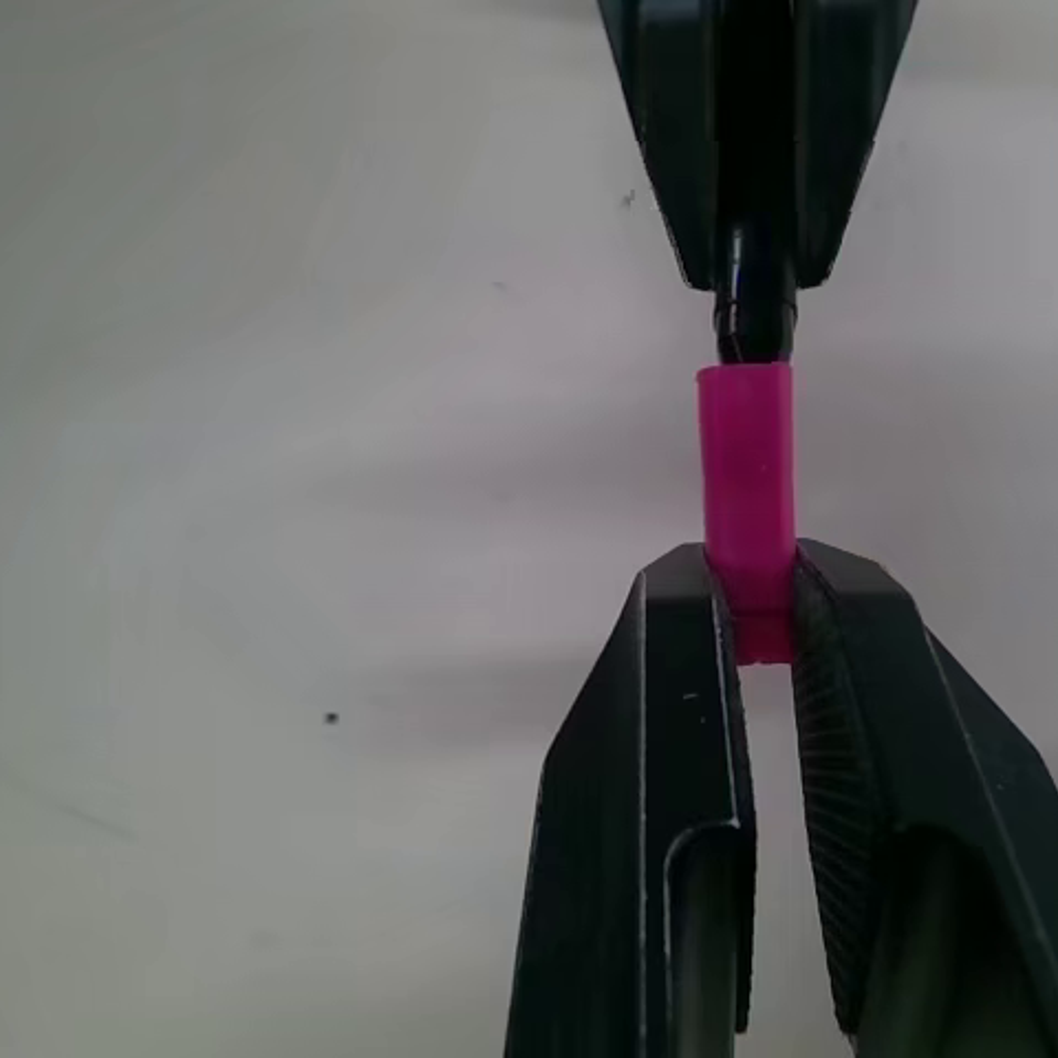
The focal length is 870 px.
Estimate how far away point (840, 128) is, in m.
0.089
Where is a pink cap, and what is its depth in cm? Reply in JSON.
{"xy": [748, 488], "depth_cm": 9.1}
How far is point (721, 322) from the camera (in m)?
0.094
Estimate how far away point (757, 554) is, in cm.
9.1
